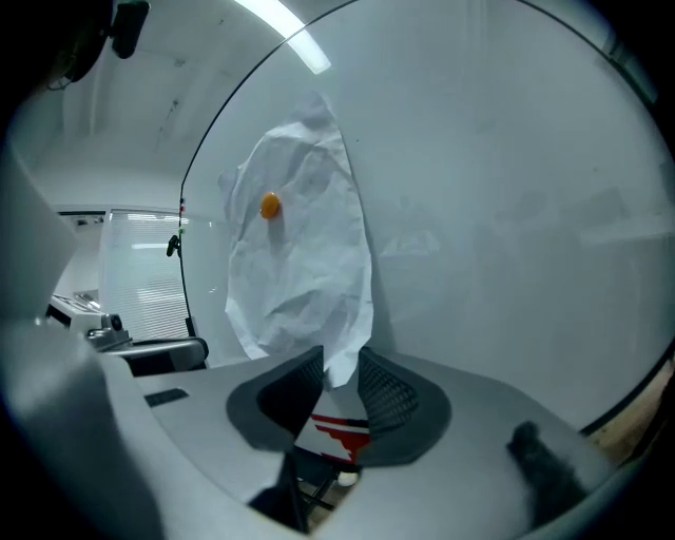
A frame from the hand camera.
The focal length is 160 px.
How far apart are the surface at (x=436, y=246) and the surface at (x=269, y=330) in real space, point to point in centimetres?

18.1

How far is the surface at (x=200, y=209) located from the surface at (x=359, y=192) in centimetres?

40.2

Do you think the surface at (x=436, y=246) or the surface at (x=340, y=343) is closer to the camera?

surface at (x=436, y=246)

